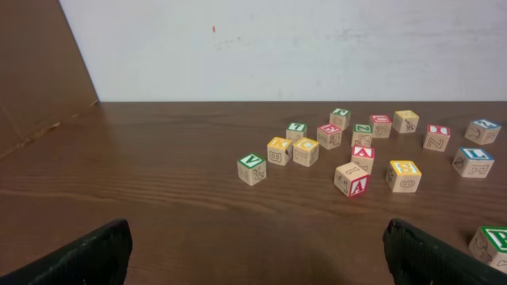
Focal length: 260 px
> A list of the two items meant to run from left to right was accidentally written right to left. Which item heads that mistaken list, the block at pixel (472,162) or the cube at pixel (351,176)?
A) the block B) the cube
A)
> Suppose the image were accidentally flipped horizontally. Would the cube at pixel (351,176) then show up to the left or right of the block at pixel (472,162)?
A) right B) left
A)
